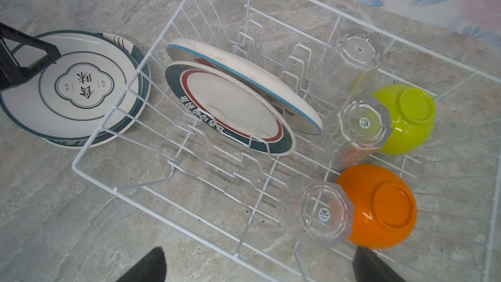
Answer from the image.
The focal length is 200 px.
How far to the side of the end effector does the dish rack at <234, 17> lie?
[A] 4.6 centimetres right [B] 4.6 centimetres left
[B]
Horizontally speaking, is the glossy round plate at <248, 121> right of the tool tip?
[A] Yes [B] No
[B]
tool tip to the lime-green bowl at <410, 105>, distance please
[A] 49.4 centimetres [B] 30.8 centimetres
[B]
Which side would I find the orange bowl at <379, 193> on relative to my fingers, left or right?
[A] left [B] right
[B]
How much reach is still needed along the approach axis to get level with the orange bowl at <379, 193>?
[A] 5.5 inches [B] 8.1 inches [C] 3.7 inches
[A]
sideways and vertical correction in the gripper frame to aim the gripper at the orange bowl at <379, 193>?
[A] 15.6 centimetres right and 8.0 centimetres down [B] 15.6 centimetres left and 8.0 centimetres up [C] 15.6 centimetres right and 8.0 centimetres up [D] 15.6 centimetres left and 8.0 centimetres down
[A]
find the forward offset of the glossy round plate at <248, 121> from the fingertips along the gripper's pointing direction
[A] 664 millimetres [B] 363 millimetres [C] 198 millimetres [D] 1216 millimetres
[C]
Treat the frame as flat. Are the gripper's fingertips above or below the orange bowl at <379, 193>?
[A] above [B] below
[B]
